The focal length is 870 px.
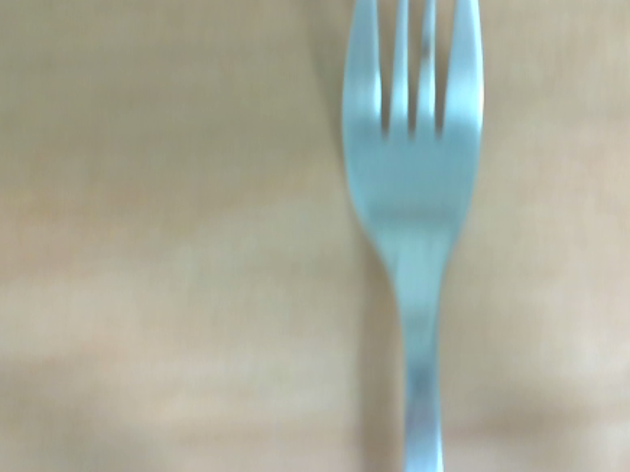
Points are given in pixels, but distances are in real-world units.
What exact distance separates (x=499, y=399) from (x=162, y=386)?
6.9cm

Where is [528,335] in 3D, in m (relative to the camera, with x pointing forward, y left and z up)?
(0.180, -0.044, -0.020)

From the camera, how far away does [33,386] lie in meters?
0.18

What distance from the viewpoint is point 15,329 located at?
18.1 centimetres

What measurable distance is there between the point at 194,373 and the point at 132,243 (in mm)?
30

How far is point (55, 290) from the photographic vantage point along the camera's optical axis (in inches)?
7.13

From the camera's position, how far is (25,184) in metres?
0.18

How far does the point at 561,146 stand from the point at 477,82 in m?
0.02

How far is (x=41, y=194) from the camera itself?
0.18 metres

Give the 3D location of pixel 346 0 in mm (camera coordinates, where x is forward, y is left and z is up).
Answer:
(180, -6, 49)

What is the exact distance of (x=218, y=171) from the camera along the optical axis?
181 mm

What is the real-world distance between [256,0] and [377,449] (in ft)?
0.31

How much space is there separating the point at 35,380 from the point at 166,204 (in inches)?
1.75

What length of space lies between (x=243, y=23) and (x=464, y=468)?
102 mm

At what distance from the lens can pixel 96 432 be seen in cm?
18.1

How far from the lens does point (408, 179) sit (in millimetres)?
179

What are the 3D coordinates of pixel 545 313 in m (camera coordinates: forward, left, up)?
(0.180, -0.047, -0.016)

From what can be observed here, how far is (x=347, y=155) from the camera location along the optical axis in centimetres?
18.0
